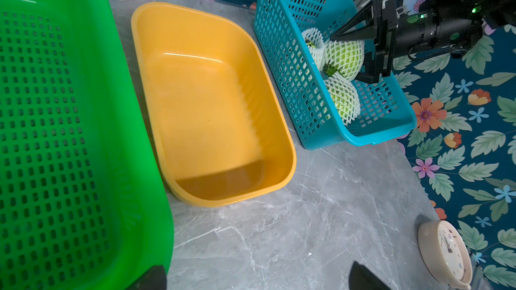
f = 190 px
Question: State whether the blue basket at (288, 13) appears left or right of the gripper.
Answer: Right

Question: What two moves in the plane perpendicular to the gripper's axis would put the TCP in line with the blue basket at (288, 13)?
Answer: Right: 41 mm, up: 149 mm

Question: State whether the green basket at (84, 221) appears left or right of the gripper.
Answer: Left

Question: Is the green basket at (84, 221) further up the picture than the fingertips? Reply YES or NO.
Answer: YES

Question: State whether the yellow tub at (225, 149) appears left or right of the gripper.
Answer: Left

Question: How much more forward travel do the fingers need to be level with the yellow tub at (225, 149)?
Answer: 198 mm

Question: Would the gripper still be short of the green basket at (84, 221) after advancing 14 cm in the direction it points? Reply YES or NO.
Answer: NO

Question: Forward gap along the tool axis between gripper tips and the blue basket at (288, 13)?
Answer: 292 mm

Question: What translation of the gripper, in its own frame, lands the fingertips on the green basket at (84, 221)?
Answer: Left: 168 mm, down: 38 mm, forward: 78 mm

